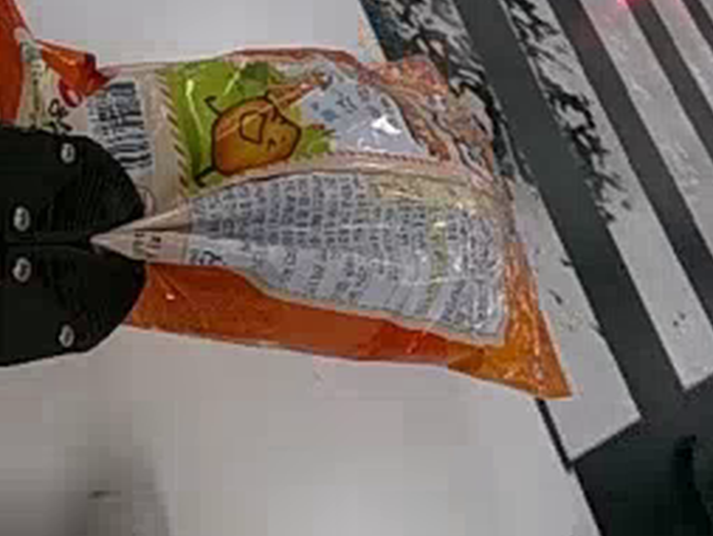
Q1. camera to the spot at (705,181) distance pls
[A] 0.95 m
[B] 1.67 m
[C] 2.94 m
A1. [C] 2.94 m

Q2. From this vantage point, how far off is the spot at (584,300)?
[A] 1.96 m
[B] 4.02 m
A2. [A] 1.96 m

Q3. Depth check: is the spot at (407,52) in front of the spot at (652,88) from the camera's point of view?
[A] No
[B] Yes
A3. [B] Yes

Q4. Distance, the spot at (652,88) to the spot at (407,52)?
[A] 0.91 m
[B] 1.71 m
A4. [B] 1.71 m

